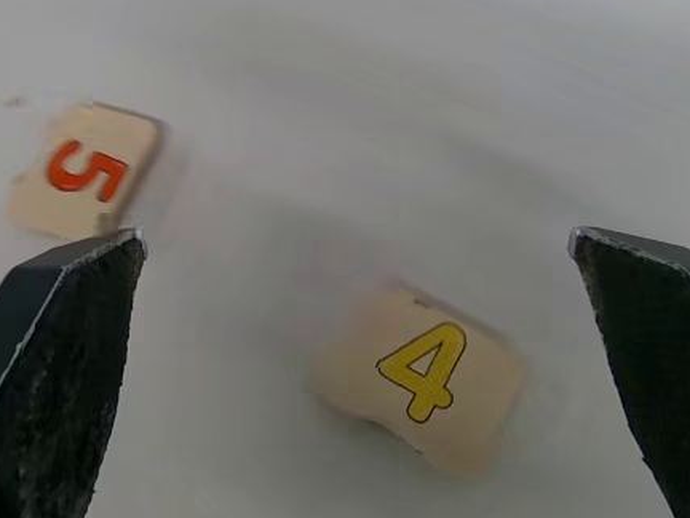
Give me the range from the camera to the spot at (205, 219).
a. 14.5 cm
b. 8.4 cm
a

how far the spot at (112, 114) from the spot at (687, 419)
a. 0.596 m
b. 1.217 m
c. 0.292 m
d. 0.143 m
d

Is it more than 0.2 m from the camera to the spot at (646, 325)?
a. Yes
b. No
b

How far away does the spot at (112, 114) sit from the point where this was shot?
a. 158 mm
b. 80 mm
a

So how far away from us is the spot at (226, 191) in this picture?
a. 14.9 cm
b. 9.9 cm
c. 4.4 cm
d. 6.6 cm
a

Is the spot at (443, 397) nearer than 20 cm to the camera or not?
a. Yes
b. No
a

